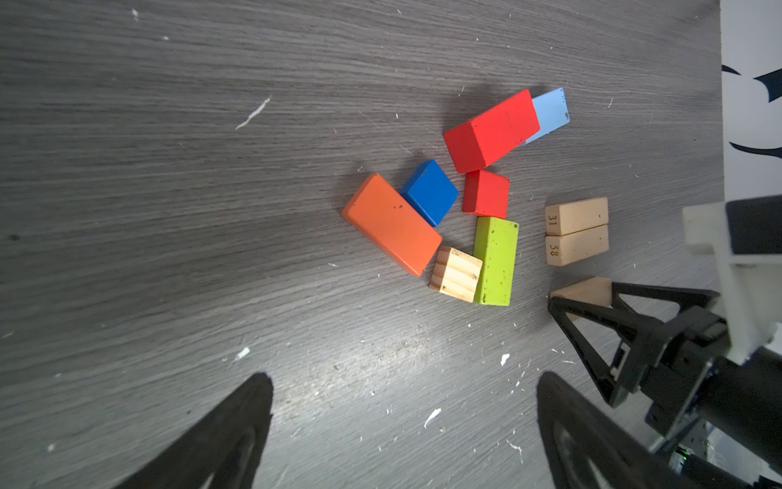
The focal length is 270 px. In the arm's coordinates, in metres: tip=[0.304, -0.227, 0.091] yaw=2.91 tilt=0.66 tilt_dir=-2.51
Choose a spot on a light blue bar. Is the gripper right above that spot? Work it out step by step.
Light blue bar: pixel (552, 112)
Spot straight below the gripper: (338, 326)
Error right in the picture ≈ 0.171 m
Error up in the picture ≈ 0.145 m
Picture right, in the arm's axes = (cos(yaw), sin(yaw)) = (cos(2.91), sin(2.91)) = (-0.973, 0.230)
Picture up, in the arm's axes = (-sin(yaw), cos(yaw)) = (-0.230, -0.973)
Move = error right × picture right + error up × picture up = 0.171 × (-0.973, 0.230) + 0.145 × (-0.230, -0.973) = (-0.200, -0.102) m
Goal = tip + move = (0.304, -0.227) + (-0.200, -0.102) = (0.104, -0.329) m
Distance to move = √((-0.200)² + (-0.102)²) = 0.225 m
Lined up (within 0.02 m)? 0.225 ≥ 0.02, so no
